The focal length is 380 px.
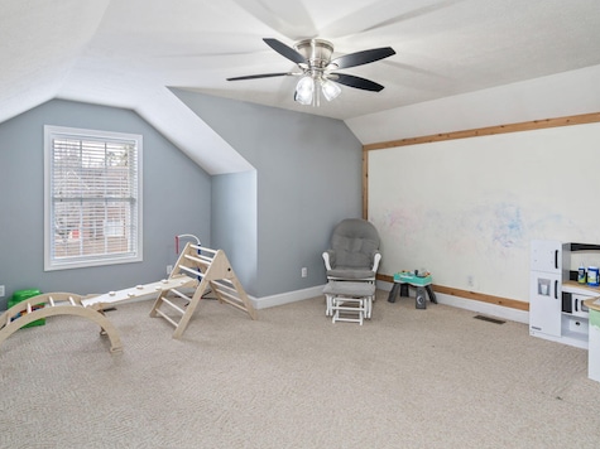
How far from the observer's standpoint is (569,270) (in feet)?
12.3

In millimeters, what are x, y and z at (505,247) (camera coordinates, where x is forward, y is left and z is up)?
(4298, -2380, -267)

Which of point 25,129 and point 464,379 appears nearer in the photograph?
point 464,379

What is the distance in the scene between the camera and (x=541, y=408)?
2441 mm

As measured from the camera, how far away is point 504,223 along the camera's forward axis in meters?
4.30

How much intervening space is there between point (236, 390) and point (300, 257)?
2.52 metres

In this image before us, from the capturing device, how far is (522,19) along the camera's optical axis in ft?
7.83

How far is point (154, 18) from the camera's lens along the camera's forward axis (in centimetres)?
239

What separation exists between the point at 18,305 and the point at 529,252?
4959 mm

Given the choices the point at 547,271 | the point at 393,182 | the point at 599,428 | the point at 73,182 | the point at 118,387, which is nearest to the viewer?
the point at 599,428

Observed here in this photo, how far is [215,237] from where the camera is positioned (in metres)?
5.56

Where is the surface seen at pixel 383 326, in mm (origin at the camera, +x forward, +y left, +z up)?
(4054, -898, -1086)

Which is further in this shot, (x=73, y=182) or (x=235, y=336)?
(x=73, y=182)

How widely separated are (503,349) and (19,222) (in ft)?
16.8

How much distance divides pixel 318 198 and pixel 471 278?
221 centimetres

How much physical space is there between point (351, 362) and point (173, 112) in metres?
3.31

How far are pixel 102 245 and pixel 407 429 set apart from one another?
4142 millimetres

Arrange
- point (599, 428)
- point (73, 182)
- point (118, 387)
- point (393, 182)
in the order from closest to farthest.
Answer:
1. point (599, 428)
2. point (118, 387)
3. point (73, 182)
4. point (393, 182)

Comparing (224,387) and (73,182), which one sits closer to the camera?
(224,387)

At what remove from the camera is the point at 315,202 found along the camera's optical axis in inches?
206

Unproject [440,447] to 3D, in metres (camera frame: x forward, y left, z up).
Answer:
(2.08, -0.77, -1.22)

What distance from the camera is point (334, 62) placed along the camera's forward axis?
2.50 meters

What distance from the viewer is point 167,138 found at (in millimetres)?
5172
